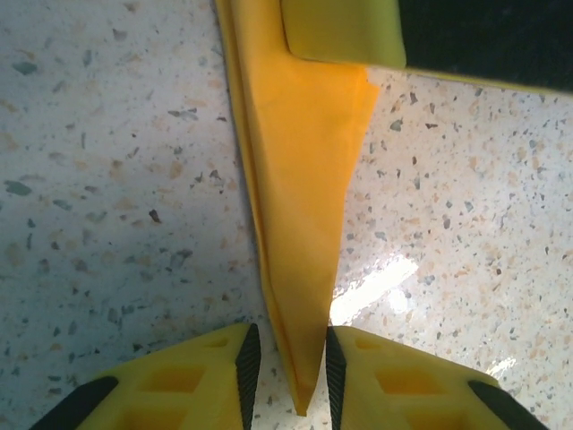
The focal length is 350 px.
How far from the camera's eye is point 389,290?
0.105 m

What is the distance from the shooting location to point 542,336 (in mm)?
124

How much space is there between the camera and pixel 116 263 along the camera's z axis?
8.4 centimetres

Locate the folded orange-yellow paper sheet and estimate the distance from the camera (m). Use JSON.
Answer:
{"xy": [300, 179], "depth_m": 0.092}

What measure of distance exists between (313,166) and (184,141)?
1.32 inches

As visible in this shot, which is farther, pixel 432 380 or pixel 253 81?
pixel 253 81

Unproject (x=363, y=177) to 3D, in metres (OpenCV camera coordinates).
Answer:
(0.022, -0.011, 0.100)

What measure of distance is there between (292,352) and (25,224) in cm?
7.2

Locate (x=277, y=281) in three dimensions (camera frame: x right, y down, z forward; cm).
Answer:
(-0.2, 1.8, 9.2)

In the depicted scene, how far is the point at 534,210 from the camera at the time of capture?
0.390ft

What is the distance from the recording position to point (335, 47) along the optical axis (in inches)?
2.76

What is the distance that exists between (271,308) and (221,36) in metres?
0.071

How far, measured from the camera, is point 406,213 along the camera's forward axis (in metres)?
0.105

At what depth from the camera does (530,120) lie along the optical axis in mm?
116

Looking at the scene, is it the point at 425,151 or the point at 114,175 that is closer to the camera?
the point at 114,175

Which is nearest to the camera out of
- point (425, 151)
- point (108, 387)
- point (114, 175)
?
point (108, 387)

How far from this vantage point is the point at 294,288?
0.304 ft

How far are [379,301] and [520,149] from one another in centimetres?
7.1
